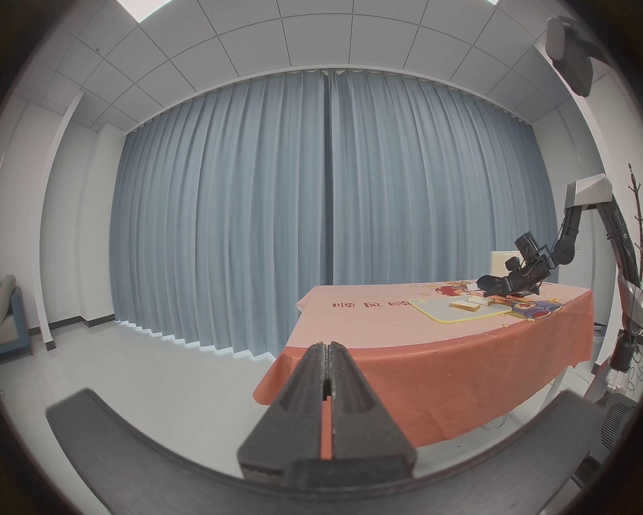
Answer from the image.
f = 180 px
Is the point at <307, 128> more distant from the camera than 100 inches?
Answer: No
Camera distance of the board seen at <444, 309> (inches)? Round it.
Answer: 15 inches.
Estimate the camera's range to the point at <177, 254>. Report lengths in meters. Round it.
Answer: The camera is 1.38 meters from the point at <177, 254>.
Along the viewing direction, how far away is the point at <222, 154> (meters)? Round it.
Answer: Approximately 1.37 meters.
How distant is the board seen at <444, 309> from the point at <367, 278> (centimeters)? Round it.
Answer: Estimated: 93 centimeters.
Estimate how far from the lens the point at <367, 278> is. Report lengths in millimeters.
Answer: It's about 1317 millimeters away.
